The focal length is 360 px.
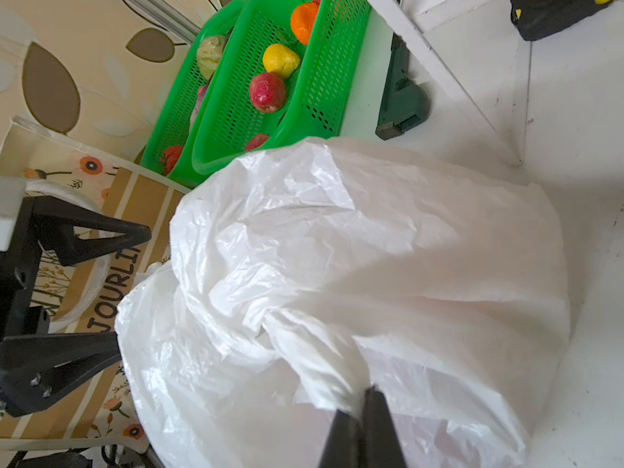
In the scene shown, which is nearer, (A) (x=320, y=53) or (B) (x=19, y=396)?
(B) (x=19, y=396)

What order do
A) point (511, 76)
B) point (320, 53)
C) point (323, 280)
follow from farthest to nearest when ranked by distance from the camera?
point (320, 53) > point (511, 76) > point (323, 280)

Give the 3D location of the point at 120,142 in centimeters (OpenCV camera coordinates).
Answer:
(-38.8, -18.2, 80.4)

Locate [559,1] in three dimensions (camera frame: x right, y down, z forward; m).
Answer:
(0.198, -0.175, 0.254)

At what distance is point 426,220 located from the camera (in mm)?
139

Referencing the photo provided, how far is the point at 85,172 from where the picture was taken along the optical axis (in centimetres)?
55.0

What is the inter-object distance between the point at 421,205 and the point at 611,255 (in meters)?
0.165

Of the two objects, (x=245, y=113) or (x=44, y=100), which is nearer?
(x=245, y=113)

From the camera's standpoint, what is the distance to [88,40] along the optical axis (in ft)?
2.499

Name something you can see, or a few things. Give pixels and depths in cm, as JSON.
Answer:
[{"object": "tape measure", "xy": [559, 2], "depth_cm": 25.5}]

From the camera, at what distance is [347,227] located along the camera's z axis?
0.135 metres

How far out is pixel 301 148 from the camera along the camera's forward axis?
0.523 ft

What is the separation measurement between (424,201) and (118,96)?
32.68 inches

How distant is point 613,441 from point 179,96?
0.884m

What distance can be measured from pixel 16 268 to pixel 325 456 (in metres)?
0.289

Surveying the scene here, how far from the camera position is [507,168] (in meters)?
0.279

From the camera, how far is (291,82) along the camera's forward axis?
0.619m

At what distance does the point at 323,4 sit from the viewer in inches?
16.25
